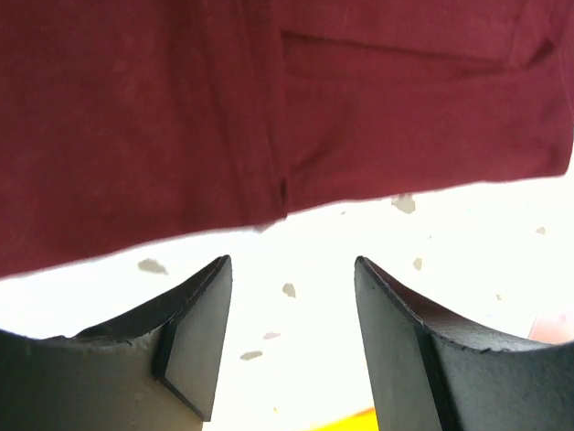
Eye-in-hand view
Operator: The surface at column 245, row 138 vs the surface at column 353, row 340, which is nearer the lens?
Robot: the surface at column 245, row 138
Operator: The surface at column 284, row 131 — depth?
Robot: approx. 7.7 inches
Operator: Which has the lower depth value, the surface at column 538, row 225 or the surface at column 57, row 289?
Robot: the surface at column 57, row 289
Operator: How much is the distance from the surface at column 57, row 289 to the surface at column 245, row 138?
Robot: approx. 5.2 inches
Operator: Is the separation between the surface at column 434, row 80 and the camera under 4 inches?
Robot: no
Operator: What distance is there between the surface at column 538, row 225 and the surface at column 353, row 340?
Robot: approx. 7.8 inches
